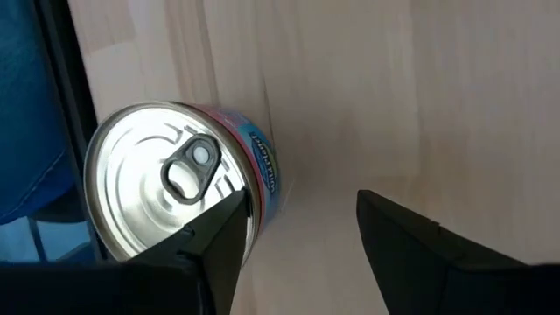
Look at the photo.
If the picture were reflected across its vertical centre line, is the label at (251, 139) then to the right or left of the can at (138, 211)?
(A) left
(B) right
A
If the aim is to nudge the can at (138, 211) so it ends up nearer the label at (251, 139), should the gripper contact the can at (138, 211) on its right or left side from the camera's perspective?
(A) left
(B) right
A
